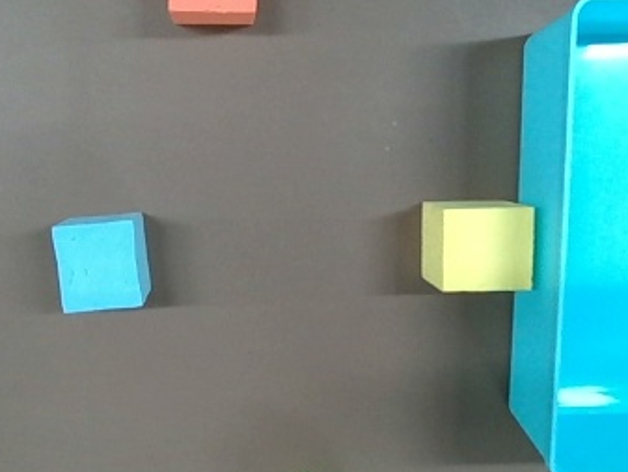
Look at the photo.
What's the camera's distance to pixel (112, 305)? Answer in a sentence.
Pixel (112, 305) is at a depth of 49.8 cm.
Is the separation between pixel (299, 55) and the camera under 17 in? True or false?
false
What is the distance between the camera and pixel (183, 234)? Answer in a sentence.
The depth of pixel (183, 234) is 55.5 cm.
